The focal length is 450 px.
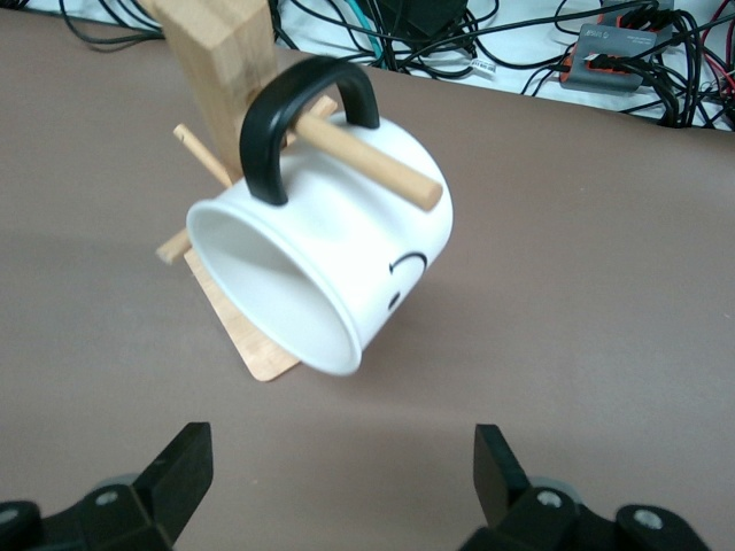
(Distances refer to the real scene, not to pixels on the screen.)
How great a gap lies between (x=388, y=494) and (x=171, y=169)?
1.307 feet

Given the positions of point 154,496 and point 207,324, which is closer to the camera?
point 154,496

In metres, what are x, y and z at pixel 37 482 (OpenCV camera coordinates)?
(-0.296, 0.180, 0.392)

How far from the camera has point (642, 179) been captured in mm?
527

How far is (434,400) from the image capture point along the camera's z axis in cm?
44.5

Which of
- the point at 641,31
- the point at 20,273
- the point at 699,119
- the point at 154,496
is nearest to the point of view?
the point at 154,496

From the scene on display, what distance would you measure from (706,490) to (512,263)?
30.1 cm

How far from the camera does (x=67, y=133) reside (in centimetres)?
46.9

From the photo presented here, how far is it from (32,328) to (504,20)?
2.087 ft

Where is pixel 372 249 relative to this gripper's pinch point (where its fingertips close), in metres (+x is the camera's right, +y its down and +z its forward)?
(0.011, -0.074, 0.005)

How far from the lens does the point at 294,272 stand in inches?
8.98

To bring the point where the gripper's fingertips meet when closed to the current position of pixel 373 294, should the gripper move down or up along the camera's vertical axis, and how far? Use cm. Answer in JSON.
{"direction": "up", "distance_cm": 5.7}

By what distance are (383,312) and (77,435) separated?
37.6cm

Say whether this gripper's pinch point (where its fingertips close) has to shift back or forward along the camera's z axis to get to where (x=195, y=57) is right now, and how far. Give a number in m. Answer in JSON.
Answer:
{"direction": "back", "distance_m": 0.025}

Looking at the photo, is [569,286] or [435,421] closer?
[435,421]

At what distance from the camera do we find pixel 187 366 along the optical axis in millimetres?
429

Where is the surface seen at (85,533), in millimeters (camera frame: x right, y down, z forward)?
(-61, 54, 94)

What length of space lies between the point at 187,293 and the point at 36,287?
14.4 cm

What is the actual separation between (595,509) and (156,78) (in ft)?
2.129

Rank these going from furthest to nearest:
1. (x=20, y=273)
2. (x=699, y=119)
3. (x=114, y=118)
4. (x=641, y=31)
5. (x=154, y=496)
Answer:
(x=699, y=119)
(x=641, y=31)
(x=114, y=118)
(x=20, y=273)
(x=154, y=496)

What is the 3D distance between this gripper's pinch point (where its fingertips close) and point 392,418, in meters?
0.283

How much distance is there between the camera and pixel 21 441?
0.398 meters

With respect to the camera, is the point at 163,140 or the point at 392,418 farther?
the point at 163,140

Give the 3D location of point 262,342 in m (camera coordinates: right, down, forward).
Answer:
(-0.106, 0.061, 0.432)

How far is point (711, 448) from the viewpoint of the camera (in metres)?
0.461

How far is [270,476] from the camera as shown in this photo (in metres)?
0.413

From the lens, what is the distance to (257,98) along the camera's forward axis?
14.8 centimetres
